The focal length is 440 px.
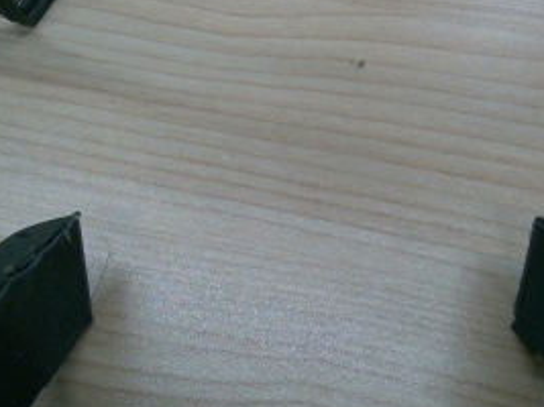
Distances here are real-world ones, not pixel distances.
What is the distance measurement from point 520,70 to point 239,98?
0.082m

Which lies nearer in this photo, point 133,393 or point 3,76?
point 133,393

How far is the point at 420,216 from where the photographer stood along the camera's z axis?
108 mm

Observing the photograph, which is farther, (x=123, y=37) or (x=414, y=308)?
(x=123, y=37)

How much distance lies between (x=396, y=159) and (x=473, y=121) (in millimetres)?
26

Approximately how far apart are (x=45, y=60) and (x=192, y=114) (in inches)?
1.94

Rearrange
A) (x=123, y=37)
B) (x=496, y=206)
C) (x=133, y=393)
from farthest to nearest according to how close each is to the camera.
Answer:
(x=123, y=37) > (x=496, y=206) > (x=133, y=393)

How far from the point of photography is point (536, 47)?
13.3 centimetres

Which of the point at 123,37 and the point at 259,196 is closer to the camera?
the point at 259,196

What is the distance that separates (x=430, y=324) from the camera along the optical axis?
0.316 feet

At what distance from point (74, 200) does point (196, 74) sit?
0.161 feet

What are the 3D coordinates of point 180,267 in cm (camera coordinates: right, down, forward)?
(-2.1, 1.5, 10.1)

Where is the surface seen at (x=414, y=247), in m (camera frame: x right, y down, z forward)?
(0.033, 0.010, 0.104)

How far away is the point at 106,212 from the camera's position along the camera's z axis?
0.107 meters

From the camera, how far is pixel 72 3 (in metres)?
0.139

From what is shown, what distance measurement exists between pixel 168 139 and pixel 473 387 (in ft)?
0.300

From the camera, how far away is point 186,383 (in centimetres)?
9.0

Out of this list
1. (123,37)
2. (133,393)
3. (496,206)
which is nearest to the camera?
(133,393)

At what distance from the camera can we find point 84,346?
0.304 ft

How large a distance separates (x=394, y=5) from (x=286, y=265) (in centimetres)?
9.3

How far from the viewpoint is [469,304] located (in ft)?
0.323

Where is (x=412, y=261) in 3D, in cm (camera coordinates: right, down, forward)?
(3.2, 1.3, 10.3)

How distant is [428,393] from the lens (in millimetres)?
90
